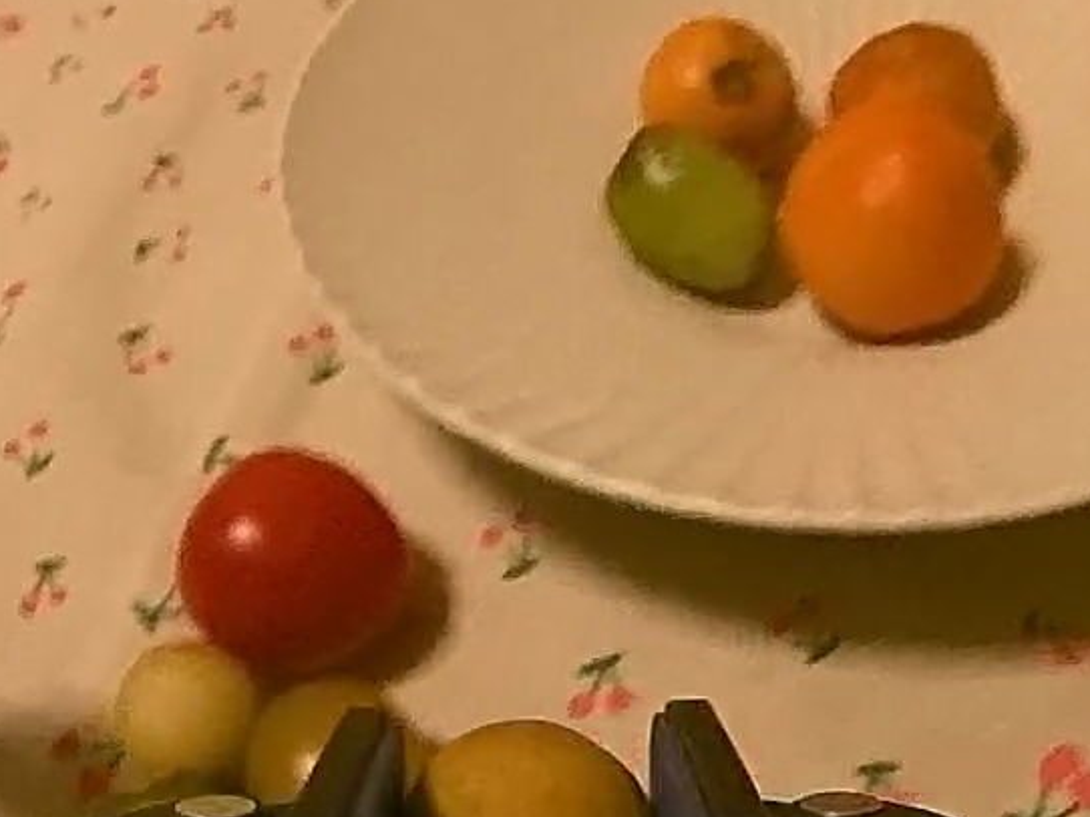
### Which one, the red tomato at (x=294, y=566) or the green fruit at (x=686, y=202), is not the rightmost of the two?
the red tomato

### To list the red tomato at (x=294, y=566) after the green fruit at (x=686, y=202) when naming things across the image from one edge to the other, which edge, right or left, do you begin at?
right

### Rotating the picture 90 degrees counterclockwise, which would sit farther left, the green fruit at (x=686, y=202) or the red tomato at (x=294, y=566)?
the green fruit

